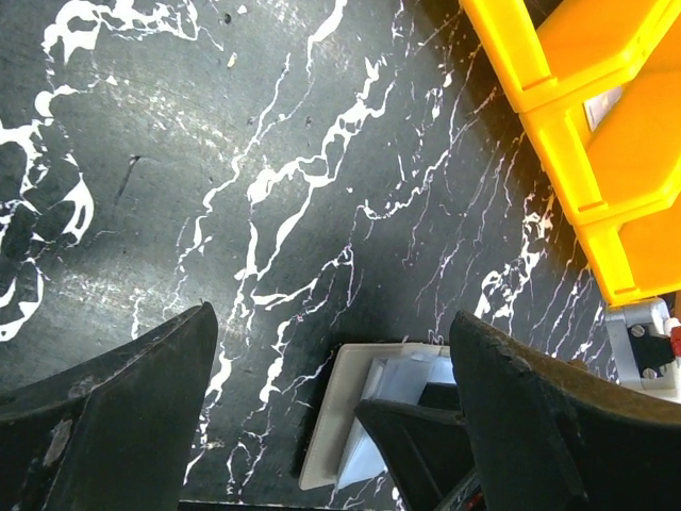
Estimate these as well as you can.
Quick check: how far is the orange bin at <660, 139> from the card holder at <345, 409>? I need it in cm.
Answer: 32.2 cm
I'm wondering how far the spot at pixel <263, 358> is from the spot at pixel <427, 285>. I need it in cm.
Answer: 13.2 cm
Need to know the nearer one: the card holder at <345, 409> or the orange bin at <660, 139>.
Answer: the card holder
Depth estimate for the spot at pixel <263, 358>, please. I need it in cm.
Answer: 27.4 cm
How much distance separates the camera from the spot at pixel <22, 157>? I need it in cm.
Answer: 18.7 cm
